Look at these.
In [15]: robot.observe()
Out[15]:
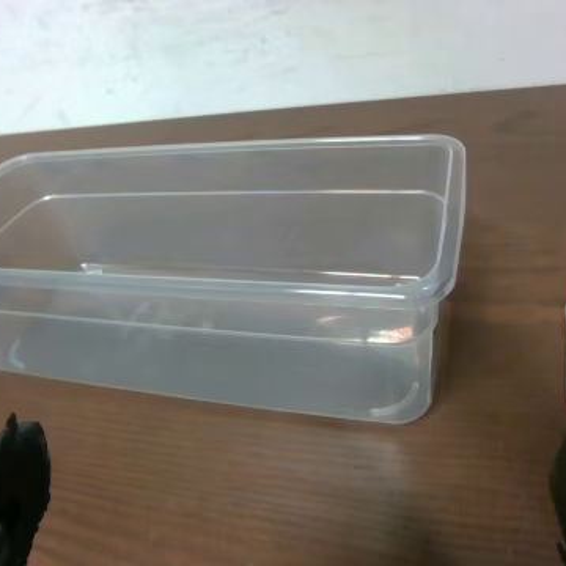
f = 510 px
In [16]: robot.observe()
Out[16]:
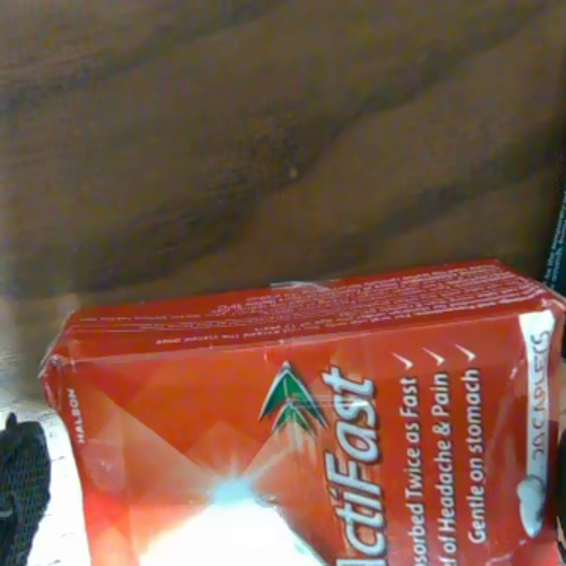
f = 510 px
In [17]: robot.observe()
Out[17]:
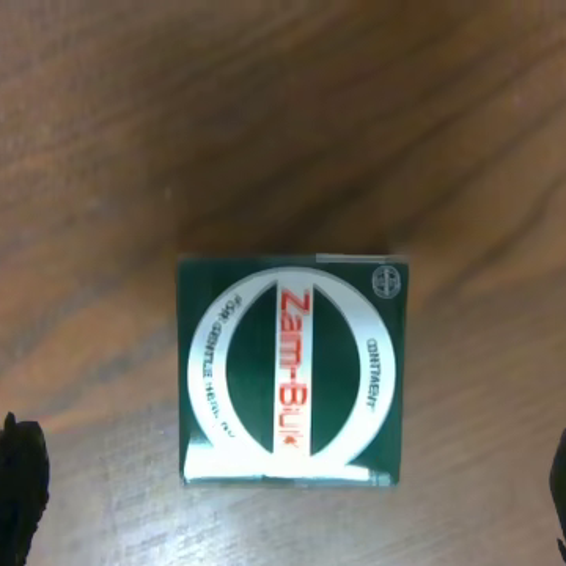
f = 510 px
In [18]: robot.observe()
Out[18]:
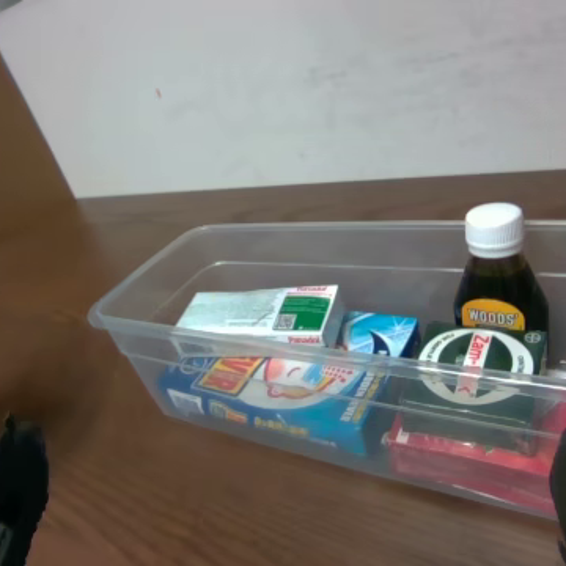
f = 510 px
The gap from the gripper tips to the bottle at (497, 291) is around 0.221m.
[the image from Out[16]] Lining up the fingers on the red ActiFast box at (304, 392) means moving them 0.001m to the right and 0.022m up.
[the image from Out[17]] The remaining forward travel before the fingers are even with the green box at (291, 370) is 0.043m.
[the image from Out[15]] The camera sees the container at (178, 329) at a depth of 0.235m.
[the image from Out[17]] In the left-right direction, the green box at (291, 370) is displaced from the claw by 0.002m to the left.
